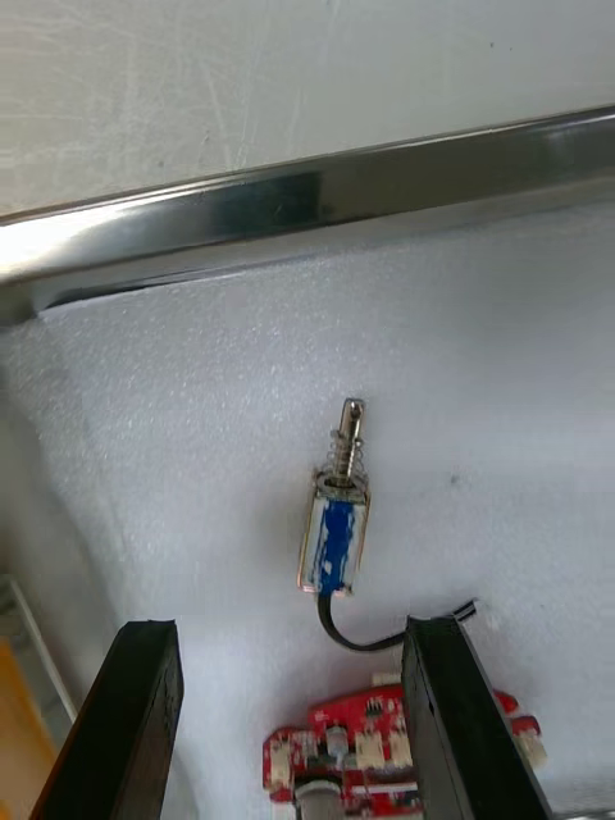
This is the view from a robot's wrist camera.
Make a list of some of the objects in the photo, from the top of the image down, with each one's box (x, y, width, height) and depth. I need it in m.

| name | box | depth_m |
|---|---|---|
| white foam sheet | [0, 0, 615, 213] | 0.111 |
| white foam sheet | [4, 205, 611, 614] | 0.134 |
| small metal solenoid | [299, 398, 71, 196] | 0.131 |
| red circuit board | [263, 683, 276, 134] | 0.156 |

